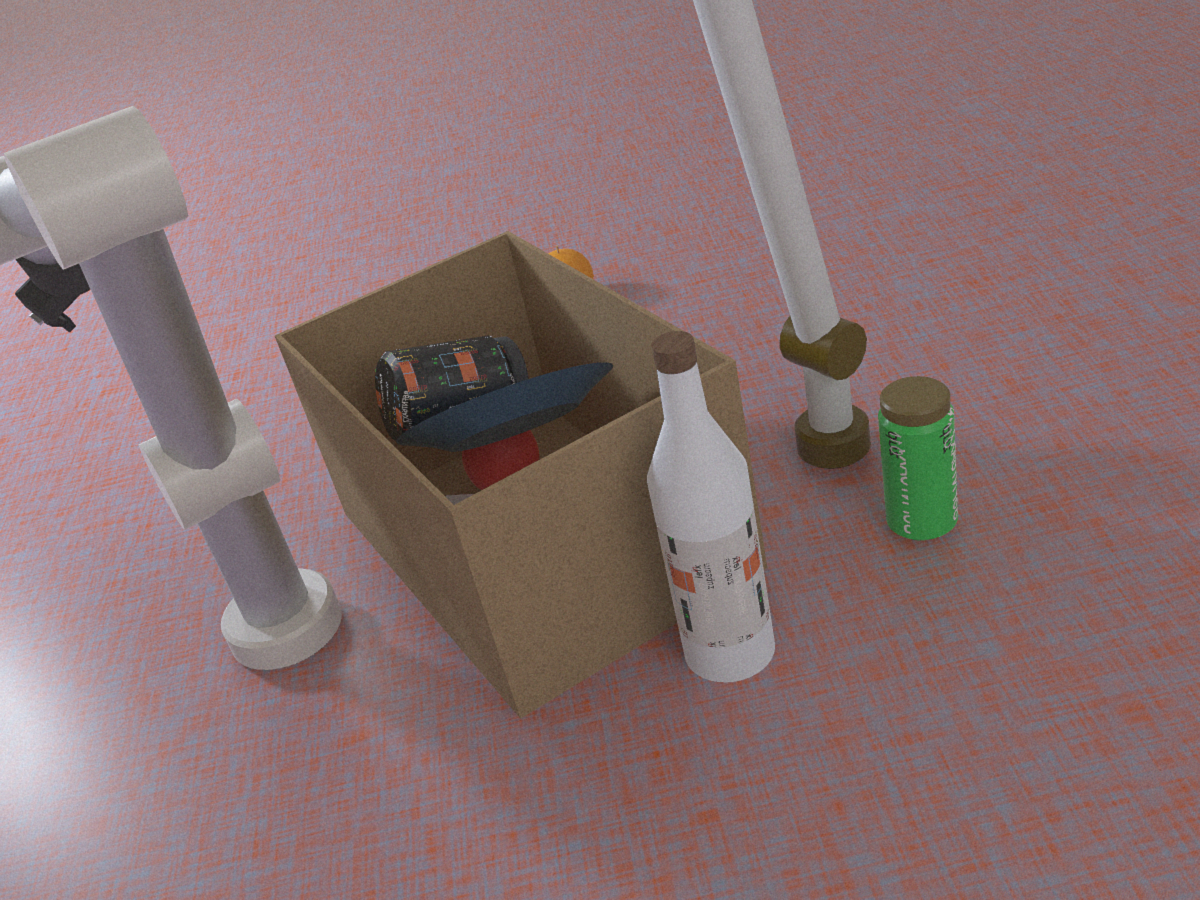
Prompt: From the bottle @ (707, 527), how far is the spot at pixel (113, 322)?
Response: About 45.3 cm, straight-line.

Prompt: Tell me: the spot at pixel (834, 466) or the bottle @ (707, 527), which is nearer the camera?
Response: Closer: the bottle @ (707, 527)

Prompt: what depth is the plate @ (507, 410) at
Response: Roughly 104.6 cm.

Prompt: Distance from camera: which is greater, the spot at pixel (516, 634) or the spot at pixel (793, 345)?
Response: The spot at pixel (793, 345).

